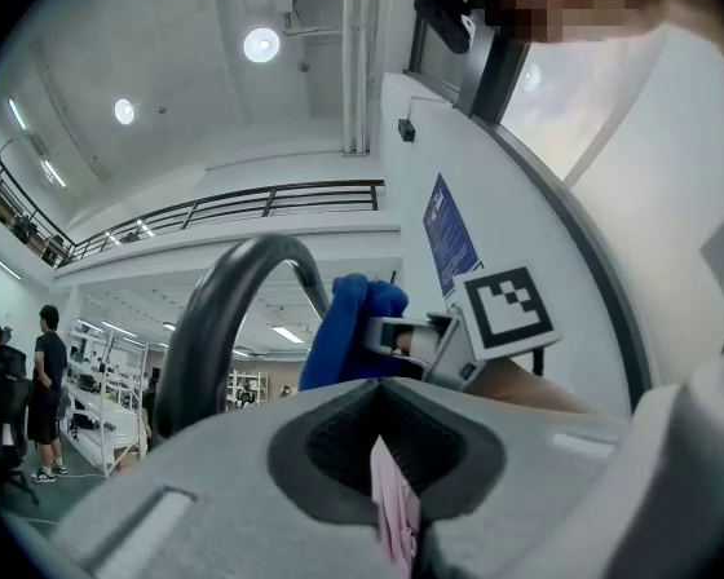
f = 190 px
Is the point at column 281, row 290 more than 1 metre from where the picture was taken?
Yes.
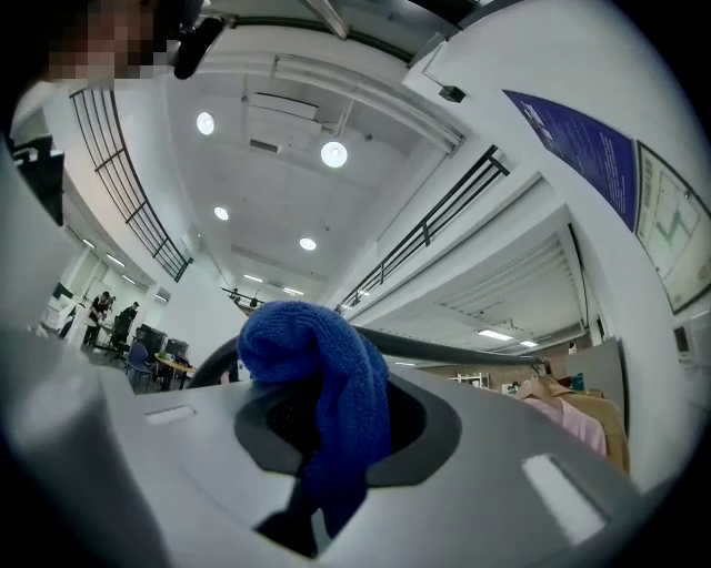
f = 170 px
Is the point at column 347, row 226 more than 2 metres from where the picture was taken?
Yes.
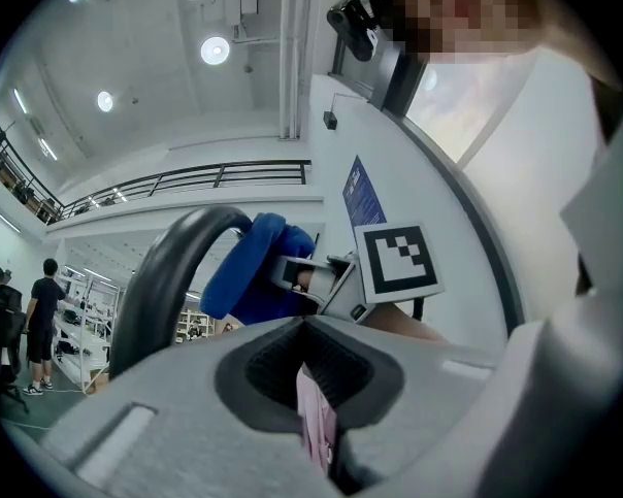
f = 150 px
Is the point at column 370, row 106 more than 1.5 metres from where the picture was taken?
No.
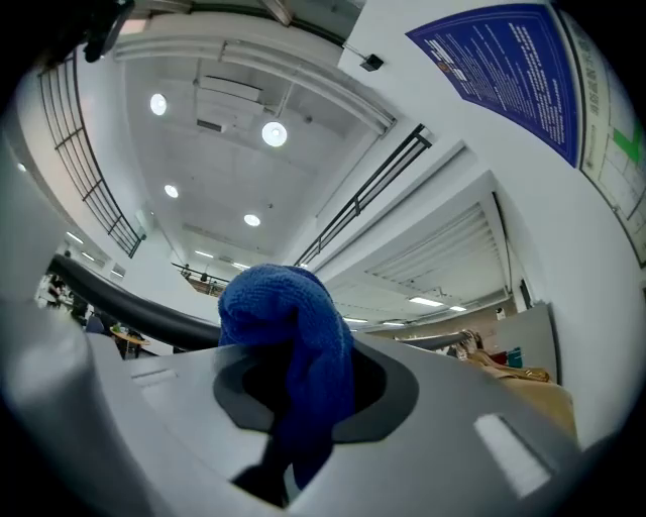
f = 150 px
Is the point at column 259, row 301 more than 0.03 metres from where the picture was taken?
Yes.
